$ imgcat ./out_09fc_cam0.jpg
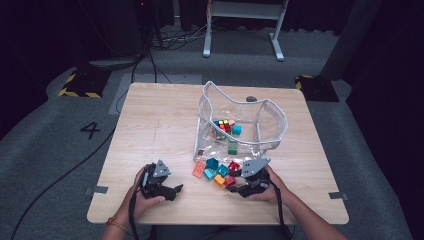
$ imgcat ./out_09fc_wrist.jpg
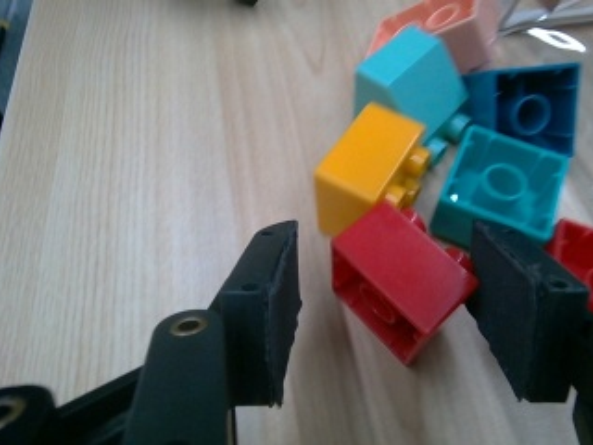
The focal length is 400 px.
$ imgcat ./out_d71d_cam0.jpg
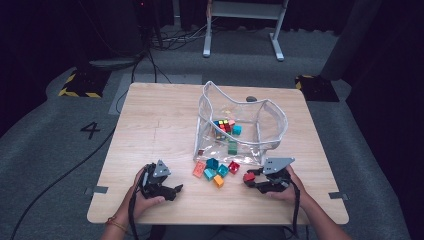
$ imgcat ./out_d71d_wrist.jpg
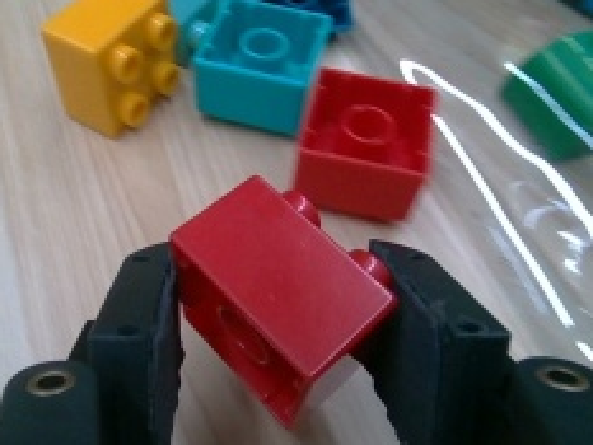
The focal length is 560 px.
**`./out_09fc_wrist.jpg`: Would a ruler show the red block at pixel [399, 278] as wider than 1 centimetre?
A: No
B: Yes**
B

